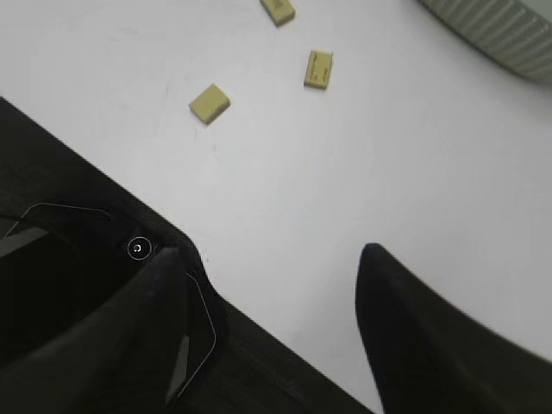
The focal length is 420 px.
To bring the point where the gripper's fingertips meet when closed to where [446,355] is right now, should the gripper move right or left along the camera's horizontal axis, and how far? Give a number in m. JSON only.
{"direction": "right", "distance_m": 0.029}

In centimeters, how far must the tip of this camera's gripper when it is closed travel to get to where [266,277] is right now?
25.5

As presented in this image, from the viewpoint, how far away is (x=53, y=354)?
7.0 centimetres

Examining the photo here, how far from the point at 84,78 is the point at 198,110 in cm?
11.1

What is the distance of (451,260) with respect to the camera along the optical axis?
0.38m

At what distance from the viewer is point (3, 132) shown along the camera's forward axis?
1.18 meters

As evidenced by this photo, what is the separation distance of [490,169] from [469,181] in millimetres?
23

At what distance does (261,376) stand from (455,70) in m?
1.03

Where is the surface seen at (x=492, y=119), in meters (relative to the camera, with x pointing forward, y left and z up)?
(0.398, -0.200, 0.067)

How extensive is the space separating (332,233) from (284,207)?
0.05 meters

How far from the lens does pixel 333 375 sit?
0.36 meters

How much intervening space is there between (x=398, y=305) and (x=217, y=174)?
305 mm

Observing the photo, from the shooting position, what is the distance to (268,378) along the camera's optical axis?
119.1 cm

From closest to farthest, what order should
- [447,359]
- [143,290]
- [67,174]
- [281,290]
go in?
[447,359] < [143,290] < [281,290] < [67,174]

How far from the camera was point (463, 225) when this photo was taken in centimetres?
38.2

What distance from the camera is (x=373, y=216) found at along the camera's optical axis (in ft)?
1.25

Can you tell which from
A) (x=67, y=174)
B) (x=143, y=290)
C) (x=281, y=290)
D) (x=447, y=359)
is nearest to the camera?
(x=447, y=359)

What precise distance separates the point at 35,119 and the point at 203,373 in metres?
0.99

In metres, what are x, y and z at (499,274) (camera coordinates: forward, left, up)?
(0.377, -0.196, -0.074)

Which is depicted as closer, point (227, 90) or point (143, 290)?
point (143, 290)

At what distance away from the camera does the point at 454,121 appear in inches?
15.58

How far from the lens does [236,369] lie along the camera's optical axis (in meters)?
1.19

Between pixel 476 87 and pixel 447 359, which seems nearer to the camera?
pixel 447 359

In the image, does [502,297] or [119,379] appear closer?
[119,379]

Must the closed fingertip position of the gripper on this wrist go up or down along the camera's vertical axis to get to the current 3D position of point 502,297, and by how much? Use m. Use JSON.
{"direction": "down", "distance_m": 0.068}

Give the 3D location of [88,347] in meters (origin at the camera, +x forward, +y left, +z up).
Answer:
(0.073, 0.032, -0.027)

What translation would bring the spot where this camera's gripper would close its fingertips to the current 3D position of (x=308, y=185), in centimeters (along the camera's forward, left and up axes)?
(26.2, -2.9, 3.1)
